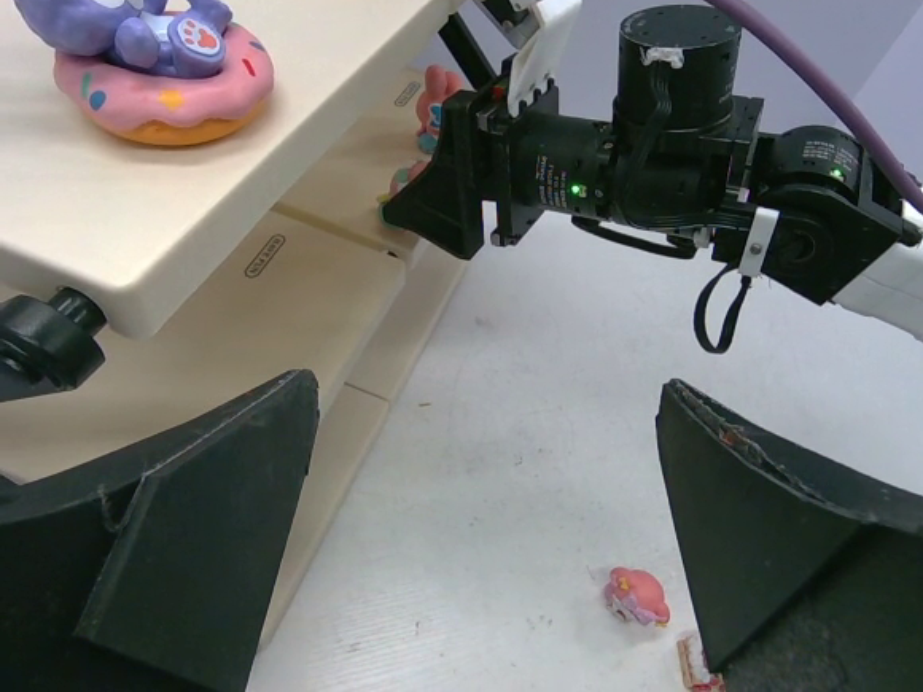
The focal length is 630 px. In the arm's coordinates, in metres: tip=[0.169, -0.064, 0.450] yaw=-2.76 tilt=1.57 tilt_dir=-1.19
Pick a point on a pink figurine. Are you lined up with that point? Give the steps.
Pink figurine: pixel (634, 595)
Going straight down, the gripper lands at: (379, 684)
Offset right in the image ≈ 0.197 m
Offset up in the image ≈ 0.066 m
Image right, in the arm's axes = (cos(yaw), sin(yaw)) = (cos(-2.76), sin(-2.76)) = (-0.928, -0.372)
Image up, in the arm's axes = (-sin(yaw), cos(yaw)) = (0.372, -0.928)
Move = offset right × image right + offset up × image up = 0.197 × (-0.928, -0.372) + 0.066 × (0.372, -0.928) = (-0.158, -0.135) m
Goal = tip + move = (0.169, -0.064) + (-0.158, -0.135) = (0.011, -0.199) m
Length of the move = √((-0.158)² + (-0.135)²) = 0.208 m
Lined up (within 0.02 m)? 0.208 ≥ 0.02, so no
